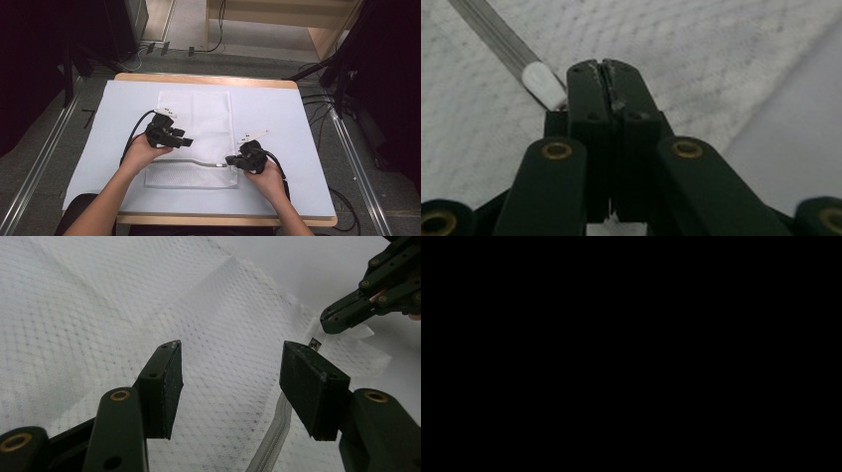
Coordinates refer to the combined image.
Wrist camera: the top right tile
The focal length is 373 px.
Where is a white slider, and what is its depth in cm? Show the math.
Location: (538, 79)
Edges: (534, 96), (555, 75)
Size in the image = √((555 - 534)² + (96 - 75)²) = 30 px
Actual size ≈ 1.0 cm
Distance = focal length × actual size / size in the image = 373 × 1.0 / 30 = 12.4 cm
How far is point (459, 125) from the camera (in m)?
0.135
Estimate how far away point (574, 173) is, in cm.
6.4
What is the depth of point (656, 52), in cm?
13.3
